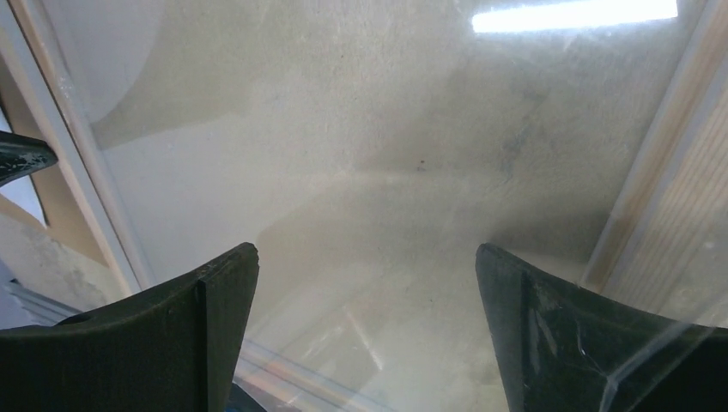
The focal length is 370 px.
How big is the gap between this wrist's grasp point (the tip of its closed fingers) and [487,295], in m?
0.049

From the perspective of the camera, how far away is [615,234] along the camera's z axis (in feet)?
0.428

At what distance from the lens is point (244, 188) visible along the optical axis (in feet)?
0.676

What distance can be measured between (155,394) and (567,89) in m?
0.136

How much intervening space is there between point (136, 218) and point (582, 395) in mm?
302

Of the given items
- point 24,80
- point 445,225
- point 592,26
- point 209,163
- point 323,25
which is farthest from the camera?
point 24,80

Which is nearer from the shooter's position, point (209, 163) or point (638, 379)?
point (638, 379)

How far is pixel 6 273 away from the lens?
0.560 m

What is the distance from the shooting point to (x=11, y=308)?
575mm

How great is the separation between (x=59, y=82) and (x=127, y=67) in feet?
0.222

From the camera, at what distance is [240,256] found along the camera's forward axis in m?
0.129

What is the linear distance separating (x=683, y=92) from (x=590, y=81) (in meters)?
0.024

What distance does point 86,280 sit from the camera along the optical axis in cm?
40.5

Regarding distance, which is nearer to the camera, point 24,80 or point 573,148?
point 573,148

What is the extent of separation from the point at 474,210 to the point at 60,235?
40.4 centimetres

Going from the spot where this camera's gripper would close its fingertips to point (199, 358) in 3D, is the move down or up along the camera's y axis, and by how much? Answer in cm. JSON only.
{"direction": "down", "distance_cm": 2.4}

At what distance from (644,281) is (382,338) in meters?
0.137

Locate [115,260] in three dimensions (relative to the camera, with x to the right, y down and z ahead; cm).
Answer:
(-21.3, 4.0, 30.8)

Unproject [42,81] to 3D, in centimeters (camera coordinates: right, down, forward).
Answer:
(-20.4, -8.1, 22.8)

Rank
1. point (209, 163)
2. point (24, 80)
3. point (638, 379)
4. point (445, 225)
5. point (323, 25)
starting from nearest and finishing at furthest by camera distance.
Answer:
point (638, 379) → point (323, 25) → point (445, 225) → point (209, 163) → point (24, 80)

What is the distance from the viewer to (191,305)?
95 mm

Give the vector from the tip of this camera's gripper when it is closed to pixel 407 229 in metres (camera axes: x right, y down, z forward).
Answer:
(0.018, -0.007, 0.021)

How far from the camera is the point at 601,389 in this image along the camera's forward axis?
69mm

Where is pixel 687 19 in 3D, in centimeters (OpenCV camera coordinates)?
(8.1, -5.0, 9.5)

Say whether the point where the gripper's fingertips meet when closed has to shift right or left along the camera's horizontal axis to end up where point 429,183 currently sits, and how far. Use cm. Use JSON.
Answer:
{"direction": "right", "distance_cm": 2.6}

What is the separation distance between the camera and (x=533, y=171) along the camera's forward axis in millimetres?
132
